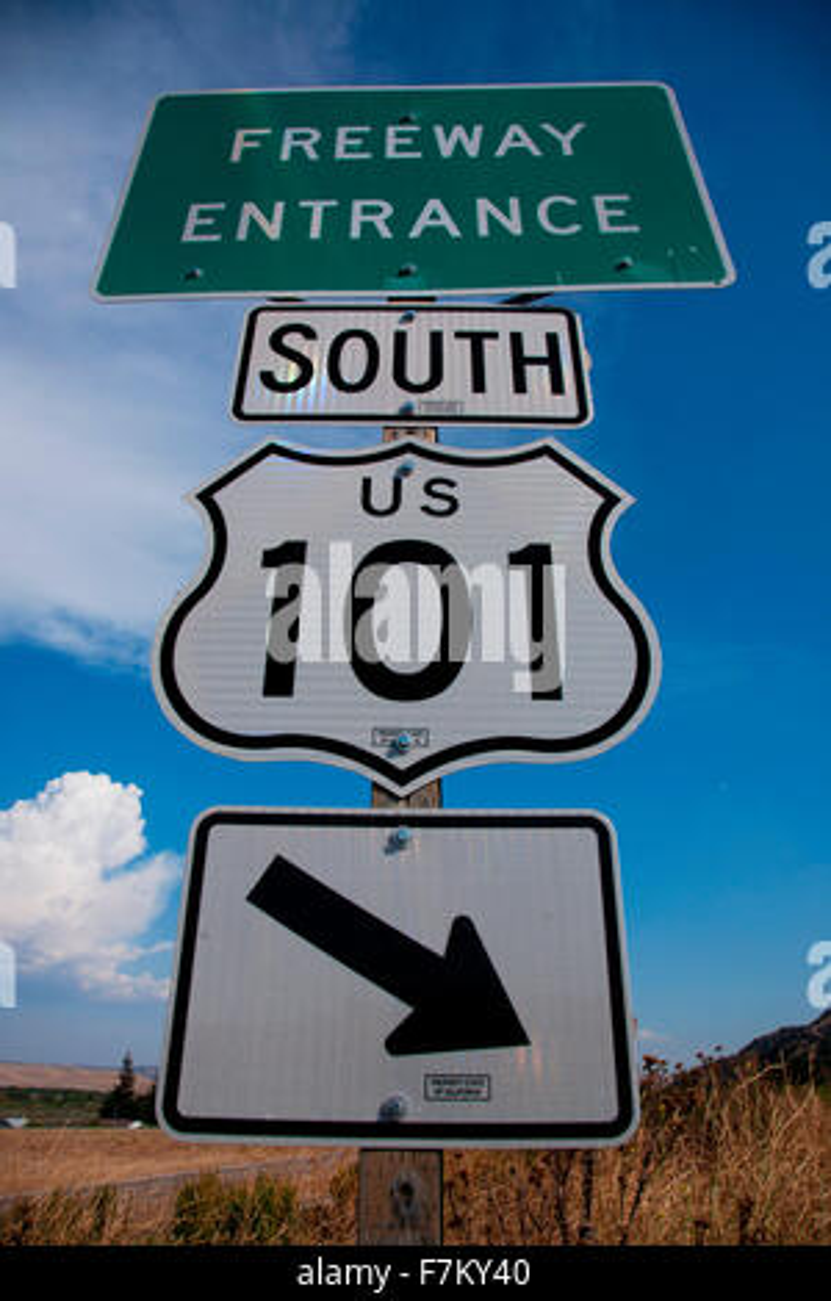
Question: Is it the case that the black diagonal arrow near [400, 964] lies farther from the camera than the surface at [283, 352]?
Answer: no

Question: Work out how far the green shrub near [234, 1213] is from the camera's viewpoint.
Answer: About 508.8 centimeters from the camera.

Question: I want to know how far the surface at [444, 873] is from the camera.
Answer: The depth is 117.9 centimeters.

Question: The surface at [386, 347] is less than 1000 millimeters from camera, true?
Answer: no

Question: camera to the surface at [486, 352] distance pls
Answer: 171.6 centimeters from the camera.

